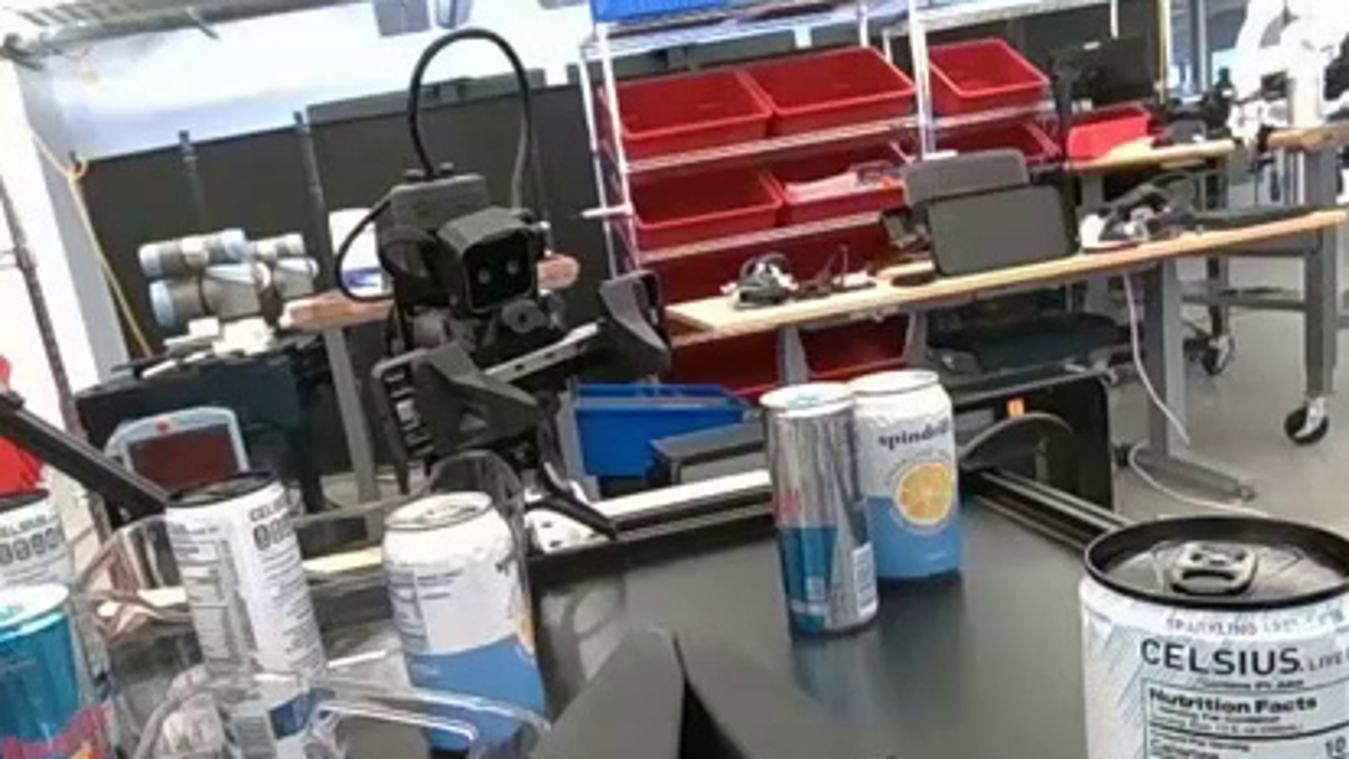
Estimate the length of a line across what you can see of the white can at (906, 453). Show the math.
True span ≈ 12.6 cm
Edges: (900, 371), (916, 579)
Span in the image = √((916 − 900)² + (579 − 371)²) = 209 px
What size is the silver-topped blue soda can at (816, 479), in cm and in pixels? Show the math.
True span ≈ 14.0 cm
Edges: (804, 384), (835, 630)
Span in the image = √((835 − 804)² + (630 − 384)²) = 248 px
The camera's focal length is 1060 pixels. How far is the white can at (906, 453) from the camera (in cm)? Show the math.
Distance from the camera = focal length × true span ÷ span in the image = 1060 × 12.6 ÷ 209 = 63.9 cm
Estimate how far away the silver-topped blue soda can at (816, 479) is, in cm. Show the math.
Distance from the camera = focal length × true span ÷ span in the image = 1060 × 14.0 ÷ 248 = 59.8 cm
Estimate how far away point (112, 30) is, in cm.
445.6
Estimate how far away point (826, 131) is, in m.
3.981
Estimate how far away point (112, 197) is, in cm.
456.6
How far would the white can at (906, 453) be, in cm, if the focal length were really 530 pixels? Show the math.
Distance from the camera = focal length × true span ÷ span in the image = 530 × 12.6 ÷ 209 = 32.0 cm
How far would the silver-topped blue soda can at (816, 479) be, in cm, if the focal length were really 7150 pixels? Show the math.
Distance from the camera = focal length × true span ÷ span in the image = 7150 × 14.0 ÷ 248 = 403.6 cm
